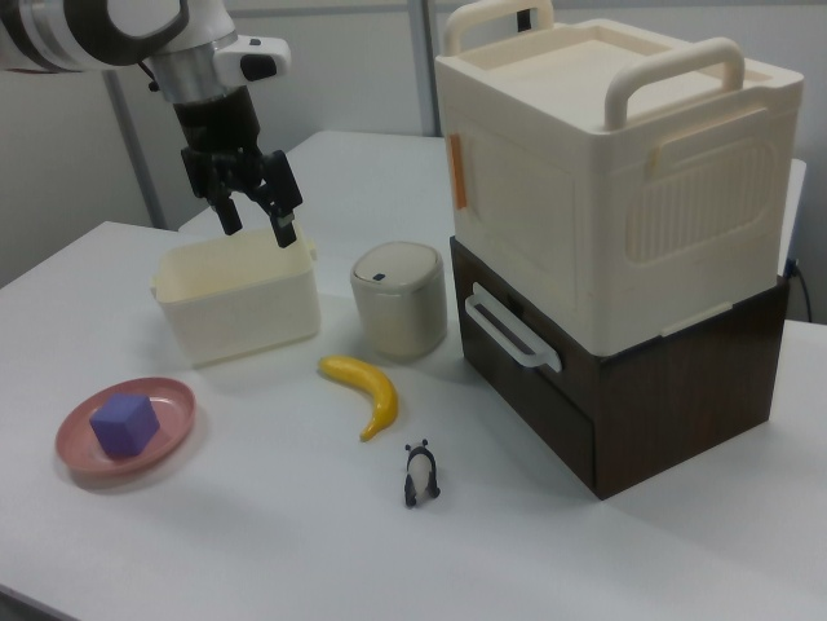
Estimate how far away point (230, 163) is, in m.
0.806
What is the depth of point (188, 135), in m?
0.779
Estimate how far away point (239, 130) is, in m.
0.775
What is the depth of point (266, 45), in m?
0.749
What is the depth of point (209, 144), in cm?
77.2
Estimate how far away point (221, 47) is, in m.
0.732
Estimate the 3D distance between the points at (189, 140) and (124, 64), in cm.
12.8
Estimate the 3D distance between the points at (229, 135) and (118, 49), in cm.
14.6
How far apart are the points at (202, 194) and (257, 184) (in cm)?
9.1
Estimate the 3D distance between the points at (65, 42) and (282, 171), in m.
0.226
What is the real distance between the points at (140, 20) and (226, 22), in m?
0.109
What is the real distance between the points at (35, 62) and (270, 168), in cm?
22.3
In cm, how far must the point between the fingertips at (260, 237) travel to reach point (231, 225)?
4.4
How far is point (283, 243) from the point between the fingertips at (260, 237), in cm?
5.0
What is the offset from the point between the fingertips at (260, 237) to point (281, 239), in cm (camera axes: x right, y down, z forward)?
3.0, 0.7, -4.1
